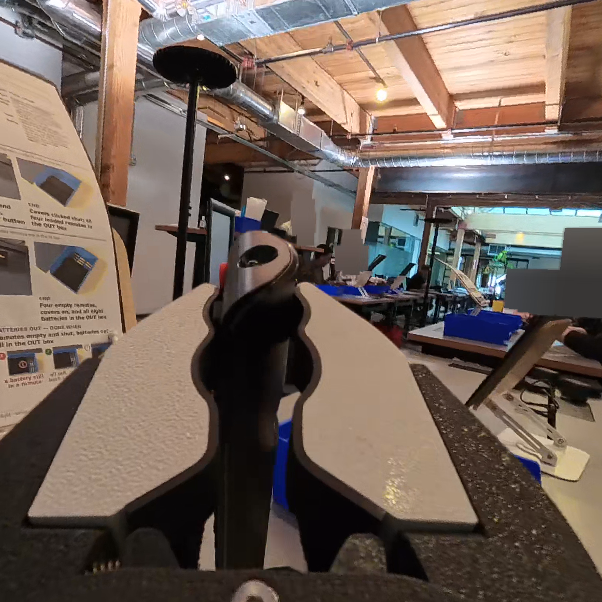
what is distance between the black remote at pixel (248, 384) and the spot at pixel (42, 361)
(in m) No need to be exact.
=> 0.35 meters or so.
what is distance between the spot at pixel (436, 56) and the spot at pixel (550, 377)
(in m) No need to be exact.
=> 4.44 meters or so.
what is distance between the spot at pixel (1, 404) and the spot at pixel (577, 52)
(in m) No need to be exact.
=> 5.76 meters or so.
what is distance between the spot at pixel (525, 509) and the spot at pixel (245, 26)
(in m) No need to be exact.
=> 3.53 meters or so.
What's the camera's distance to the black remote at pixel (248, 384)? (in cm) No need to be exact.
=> Its depth is about 12 centimeters.
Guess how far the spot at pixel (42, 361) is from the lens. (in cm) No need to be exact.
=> It's roughly 37 centimeters from the lens.
